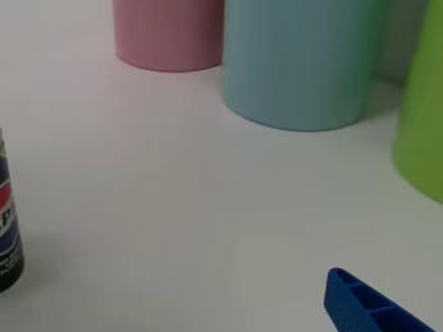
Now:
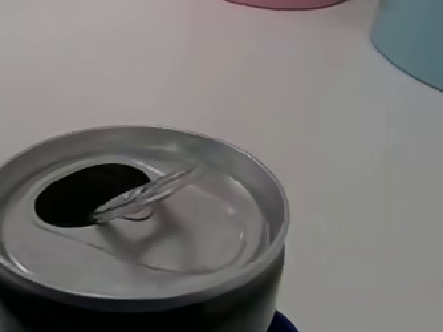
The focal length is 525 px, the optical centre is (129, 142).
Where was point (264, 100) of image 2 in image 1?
[132, 126]
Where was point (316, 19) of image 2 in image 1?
[189, 79]
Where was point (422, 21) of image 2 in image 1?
[230, 80]
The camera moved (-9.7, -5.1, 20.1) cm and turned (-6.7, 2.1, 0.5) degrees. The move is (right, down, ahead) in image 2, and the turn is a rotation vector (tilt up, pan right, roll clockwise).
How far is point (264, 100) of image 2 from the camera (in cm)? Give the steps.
Match in image 1: (132, 126)
Lens distortion: small
Without the rotation = (132, 126) rotated by (6.7, -2.1, -0.5) degrees = (112, 64)
Shift in x = 112 − 264 = -152 px
Pixels from centre = 112 − 129 = -17 px
Depth = (focal length × move right − pixels from centre × move ahead) / shift = (525 × (-9.7) − (-17) × 20.1) / (-152) = (-5092.5 − (-341.7)) / (-152) = -4750.8 / (-152) = 31.3 cm
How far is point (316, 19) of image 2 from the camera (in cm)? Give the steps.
Match in image 1: (189, 79)
Lens distortion: small
Without the rotation = (189, 79) rotated by (6.7, -2.1, -0.5) degrees = (170, 15)
Shift in x = 170 − 316 = -146 px
Pixels from centre = 170 − 129 = 41 px
Depth = (focal length × move right − pixels from centre × move ahead) / shift = (525 × (-9.7) − 41 × 20.1) / (-146) = (-5092.5 − 824.1) / (-146) = -5916.6 / (-146) = 40.5 cm
